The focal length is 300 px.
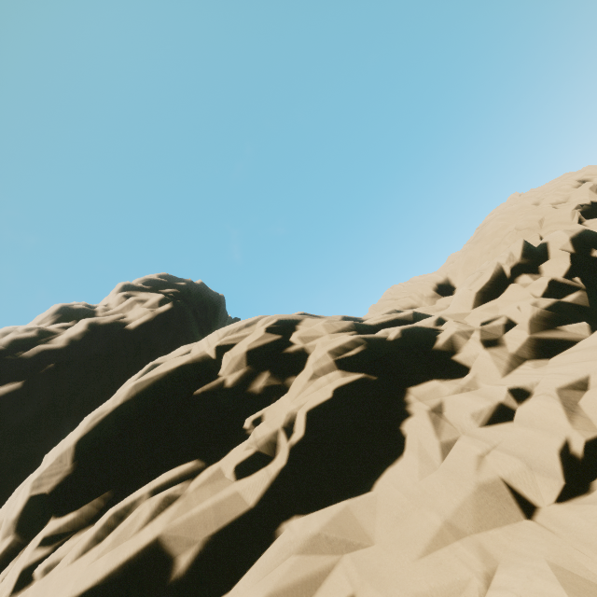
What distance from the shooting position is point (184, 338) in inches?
1296

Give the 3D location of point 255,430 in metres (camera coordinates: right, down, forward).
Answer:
(-1.52, 4.62, 10.45)

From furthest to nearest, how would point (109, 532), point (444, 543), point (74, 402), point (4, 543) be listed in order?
point (74, 402) > point (4, 543) > point (109, 532) > point (444, 543)

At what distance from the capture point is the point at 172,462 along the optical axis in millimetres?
10656

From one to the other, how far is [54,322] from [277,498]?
3501 cm

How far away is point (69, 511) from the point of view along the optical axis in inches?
378

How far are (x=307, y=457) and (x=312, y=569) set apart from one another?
8.96 feet

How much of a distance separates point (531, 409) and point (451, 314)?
20.9ft

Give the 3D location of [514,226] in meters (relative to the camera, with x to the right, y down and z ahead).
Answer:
(15.33, -5.13, 21.19)

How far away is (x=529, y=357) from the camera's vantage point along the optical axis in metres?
10.7

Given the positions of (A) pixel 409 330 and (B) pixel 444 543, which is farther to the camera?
(A) pixel 409 330

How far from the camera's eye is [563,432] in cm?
753

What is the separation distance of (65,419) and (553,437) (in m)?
29.7

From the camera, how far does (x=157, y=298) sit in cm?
3419

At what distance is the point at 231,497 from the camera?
28.9 ft

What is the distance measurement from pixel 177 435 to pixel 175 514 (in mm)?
3134

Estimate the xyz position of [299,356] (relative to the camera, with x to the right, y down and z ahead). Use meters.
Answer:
(0.06, 2.60, 13.33)

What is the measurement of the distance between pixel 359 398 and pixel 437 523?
13.9ft

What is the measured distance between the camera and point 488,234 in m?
24.5

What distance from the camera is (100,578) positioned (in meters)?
7.19

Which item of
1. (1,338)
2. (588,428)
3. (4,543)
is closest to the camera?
(588,428)

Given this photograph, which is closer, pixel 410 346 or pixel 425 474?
pixel 425 474

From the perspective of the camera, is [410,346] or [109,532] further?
[410,346]
